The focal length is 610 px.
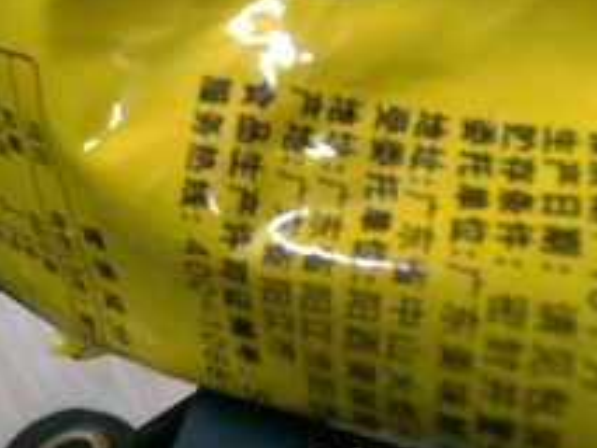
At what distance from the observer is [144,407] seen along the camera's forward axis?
0.278m

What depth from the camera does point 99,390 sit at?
29.5 cm

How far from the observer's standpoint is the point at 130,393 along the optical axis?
290 mm

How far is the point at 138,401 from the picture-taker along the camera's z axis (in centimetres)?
28.3
